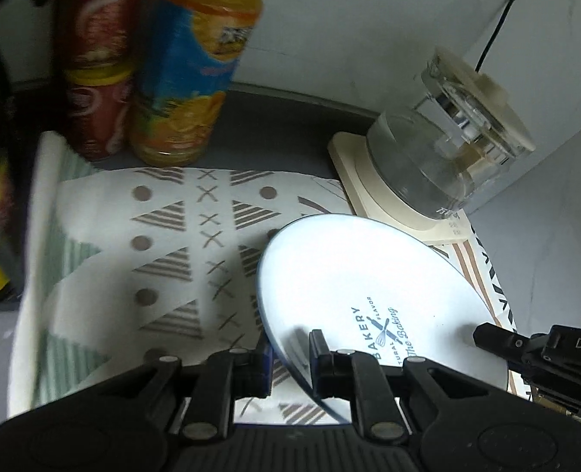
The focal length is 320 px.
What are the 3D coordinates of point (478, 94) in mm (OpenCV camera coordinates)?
(171, -134, 236)

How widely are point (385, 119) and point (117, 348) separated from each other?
0.339 metres

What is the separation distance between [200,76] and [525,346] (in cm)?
29.2

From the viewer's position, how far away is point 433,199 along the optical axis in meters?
0.317

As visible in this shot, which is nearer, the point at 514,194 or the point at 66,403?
the point at 66,403

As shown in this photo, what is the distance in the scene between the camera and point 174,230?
26.0 cm

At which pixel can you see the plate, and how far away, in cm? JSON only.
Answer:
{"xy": [366, 284], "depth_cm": 20.1}

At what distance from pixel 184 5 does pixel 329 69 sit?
22.7cm

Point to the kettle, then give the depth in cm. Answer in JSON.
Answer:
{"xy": [439, 154], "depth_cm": 28.7}

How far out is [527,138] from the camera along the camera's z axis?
25.5 cm

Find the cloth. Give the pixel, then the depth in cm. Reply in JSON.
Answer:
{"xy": [177, 240], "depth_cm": 25.6}

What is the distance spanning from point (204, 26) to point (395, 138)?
22.2cm

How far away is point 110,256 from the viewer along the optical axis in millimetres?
223

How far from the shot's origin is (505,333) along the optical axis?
16.8cm

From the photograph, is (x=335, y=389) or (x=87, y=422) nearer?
(x=87, y=422)

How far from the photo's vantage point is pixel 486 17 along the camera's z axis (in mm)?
286

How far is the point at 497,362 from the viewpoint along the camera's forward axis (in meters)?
0.171

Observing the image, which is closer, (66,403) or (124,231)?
(66,403)

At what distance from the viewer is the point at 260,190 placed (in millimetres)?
317

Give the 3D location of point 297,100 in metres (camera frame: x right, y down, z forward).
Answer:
(0.009, -0.165, 0.364)
